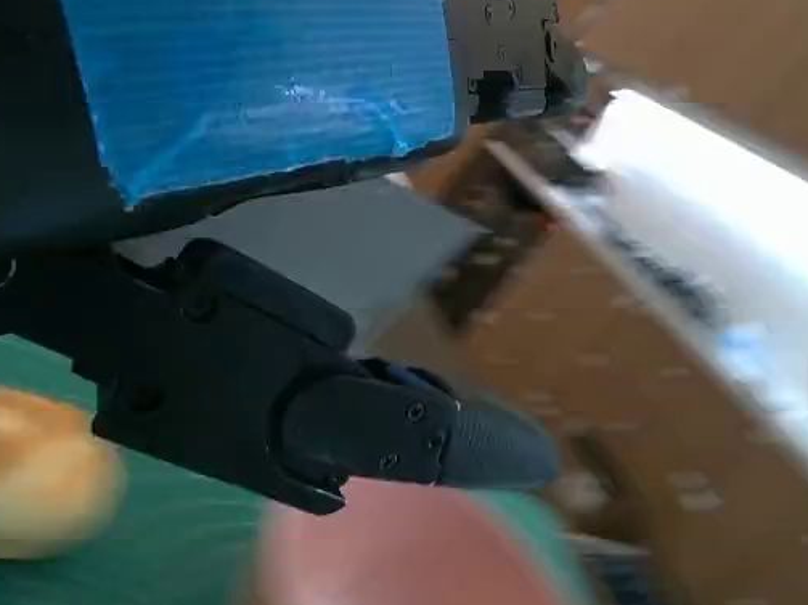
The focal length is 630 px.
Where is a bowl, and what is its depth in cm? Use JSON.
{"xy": [420, 578], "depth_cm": 38.7}
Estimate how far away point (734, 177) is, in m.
2.435
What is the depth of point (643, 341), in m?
2.241
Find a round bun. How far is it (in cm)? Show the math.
Position in the image: (26, 474)
Edge pixels: (39, 395), (39, 557)
Span in the image = 557 − 395 = 162 px
True span ≈ 7.0 cm
Depth = focal length × true span / span in the image = 630 × 7.0 / 162 = 27.2 cm
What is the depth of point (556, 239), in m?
2.798
